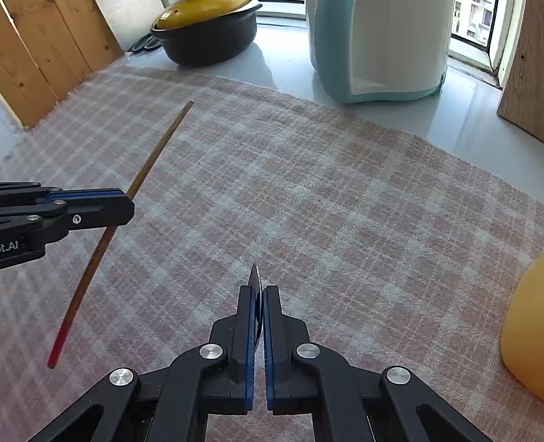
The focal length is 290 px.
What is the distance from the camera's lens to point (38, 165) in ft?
1.075

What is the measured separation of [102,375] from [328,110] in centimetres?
31.5

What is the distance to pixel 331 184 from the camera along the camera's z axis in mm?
228

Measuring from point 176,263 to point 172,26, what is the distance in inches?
12.84

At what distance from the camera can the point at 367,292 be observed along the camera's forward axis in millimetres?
180

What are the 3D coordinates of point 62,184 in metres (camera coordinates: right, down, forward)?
(-0.259, -0.045, 0.289)

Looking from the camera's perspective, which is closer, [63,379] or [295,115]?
[63,379]

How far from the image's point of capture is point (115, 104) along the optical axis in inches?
14.33

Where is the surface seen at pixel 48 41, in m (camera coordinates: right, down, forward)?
(-0.423, -0.347, 0.348)

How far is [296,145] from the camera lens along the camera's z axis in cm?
25.7

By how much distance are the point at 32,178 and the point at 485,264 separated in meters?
0.539

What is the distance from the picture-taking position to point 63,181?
0.292 m

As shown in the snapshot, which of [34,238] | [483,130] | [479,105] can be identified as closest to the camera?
[34,238]

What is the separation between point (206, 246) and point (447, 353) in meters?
0.189

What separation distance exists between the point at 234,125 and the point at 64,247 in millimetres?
217

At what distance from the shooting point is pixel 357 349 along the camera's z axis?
161 mm

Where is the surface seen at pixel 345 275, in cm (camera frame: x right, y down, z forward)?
(5.0, 3.6, 18.8)

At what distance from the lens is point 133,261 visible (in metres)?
0.217

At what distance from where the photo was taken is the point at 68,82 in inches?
17.04

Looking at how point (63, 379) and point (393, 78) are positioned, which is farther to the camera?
point (393, 78)

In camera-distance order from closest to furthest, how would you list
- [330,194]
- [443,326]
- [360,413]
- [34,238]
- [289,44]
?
[360,413] < [34,238] < [443,326] < [330,194] < [289,44]

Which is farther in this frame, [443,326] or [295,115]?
[295,115]

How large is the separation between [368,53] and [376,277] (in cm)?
19.6
